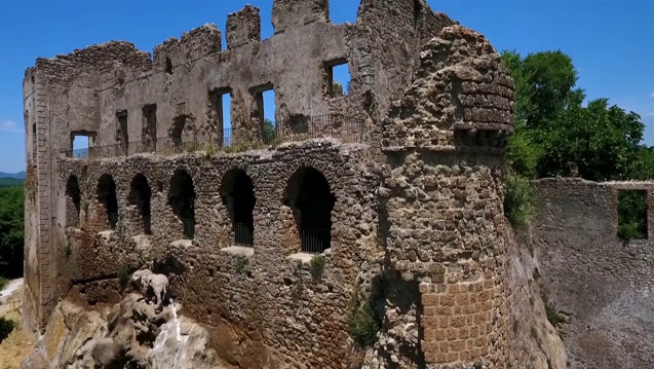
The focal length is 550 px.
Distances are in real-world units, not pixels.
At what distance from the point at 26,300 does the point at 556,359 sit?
70.0 ft

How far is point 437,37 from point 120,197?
508 inches

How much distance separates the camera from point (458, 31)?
791cm

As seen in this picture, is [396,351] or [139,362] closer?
[396,351]

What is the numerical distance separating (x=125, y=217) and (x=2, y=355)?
884 cm

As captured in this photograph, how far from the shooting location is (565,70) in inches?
1138

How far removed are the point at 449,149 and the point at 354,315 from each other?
3.95 meters

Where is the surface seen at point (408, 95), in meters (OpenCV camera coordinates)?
(1.20, -1.32, 8.10)

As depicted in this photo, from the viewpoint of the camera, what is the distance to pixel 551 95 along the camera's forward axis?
29.0 meters

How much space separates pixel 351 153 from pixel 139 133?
12.5 meters

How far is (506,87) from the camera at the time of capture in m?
8.12

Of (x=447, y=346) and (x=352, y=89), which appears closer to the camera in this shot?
(x=447, y=346)

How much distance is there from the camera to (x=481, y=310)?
8024mm

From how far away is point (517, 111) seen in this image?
24.3 metres

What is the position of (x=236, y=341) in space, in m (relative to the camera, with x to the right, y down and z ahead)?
(-2.17, 3.77, 13.15)

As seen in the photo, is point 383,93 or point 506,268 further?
point 383,93

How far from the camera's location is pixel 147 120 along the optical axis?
2054cm

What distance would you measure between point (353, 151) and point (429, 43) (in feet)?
10.4

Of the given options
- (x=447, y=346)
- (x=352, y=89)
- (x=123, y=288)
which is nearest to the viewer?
(x=447, y=346)

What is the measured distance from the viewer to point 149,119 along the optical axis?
67.8 feet

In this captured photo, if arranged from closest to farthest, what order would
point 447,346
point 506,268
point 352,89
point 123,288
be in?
point 447,346 → point 506,268 → point 352,89 → point 123,288

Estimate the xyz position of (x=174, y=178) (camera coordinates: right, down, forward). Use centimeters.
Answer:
(-441, -18, 1579)

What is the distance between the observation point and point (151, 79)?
2018cm
